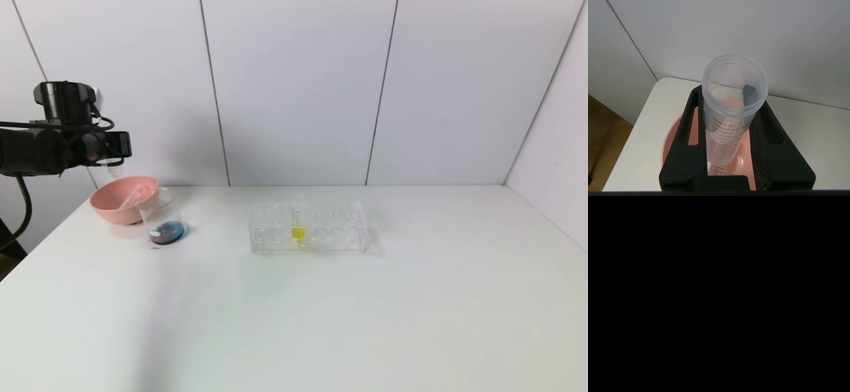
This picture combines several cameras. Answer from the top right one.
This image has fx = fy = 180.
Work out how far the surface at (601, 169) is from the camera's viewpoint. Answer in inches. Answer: 40.1 in
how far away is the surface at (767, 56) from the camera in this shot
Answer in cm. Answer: 25.3 cm
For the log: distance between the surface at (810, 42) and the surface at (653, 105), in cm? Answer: 28.5 cm
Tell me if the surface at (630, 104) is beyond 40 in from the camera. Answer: Nope
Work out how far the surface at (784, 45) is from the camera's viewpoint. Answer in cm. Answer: 22.8 cm
